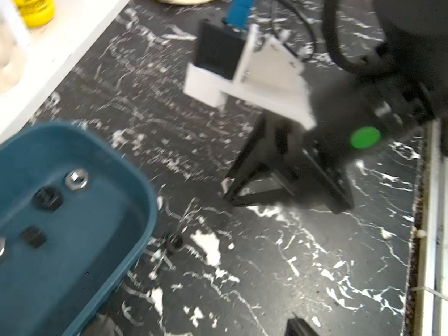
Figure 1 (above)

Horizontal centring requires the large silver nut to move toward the right.
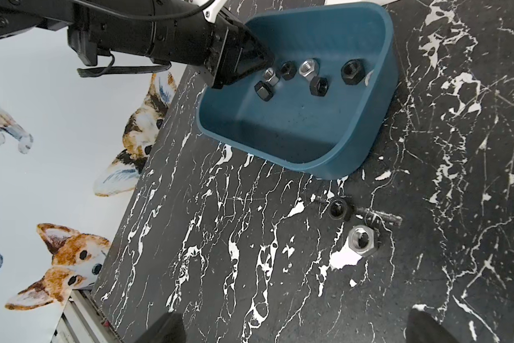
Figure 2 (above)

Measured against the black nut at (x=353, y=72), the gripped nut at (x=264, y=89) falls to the left in the image.
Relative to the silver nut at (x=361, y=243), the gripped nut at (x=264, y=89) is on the left in the image.
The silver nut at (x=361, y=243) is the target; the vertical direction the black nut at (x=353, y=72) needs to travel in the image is down.
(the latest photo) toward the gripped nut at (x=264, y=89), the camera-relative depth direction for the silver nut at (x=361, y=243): farther
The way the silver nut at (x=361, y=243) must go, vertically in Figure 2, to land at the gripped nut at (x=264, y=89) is up.
